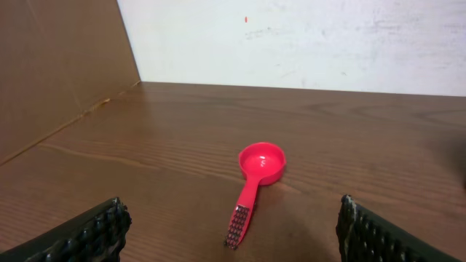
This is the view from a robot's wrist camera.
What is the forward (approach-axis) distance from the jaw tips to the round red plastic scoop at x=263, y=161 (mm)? 227
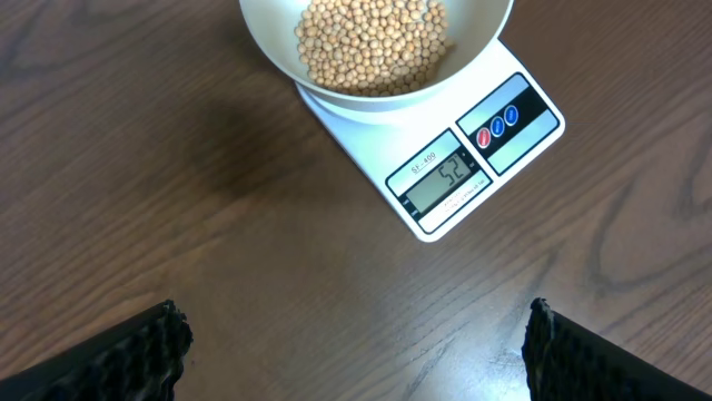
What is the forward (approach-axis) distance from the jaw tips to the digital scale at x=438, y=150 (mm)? 203
